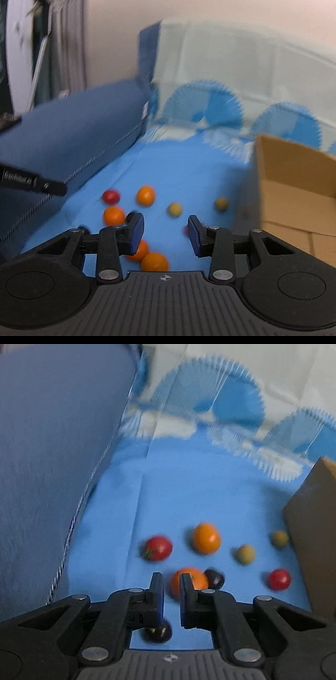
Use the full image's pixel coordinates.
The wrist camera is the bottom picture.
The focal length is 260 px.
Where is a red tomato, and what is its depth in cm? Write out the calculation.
Pixel: (158, 548)
Edge pixels: (143, 548), (172, 548)
Apparent size = 172 − 143 = 29 px
Actual size ≈ 3.3 cm
Depth = focal length × actual size / apparent size = 260 × 3.3 / 29 = 29.6 cm
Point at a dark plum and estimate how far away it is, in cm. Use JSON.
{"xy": [215, 578], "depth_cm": 28.8}
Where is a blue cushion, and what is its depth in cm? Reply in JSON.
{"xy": [6, 475], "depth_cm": 12.7}
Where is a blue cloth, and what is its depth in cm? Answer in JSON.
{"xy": [197, 500], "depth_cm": 41.0}
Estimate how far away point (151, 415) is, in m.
0.571
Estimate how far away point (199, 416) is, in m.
0.587
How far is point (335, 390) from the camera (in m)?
0.543
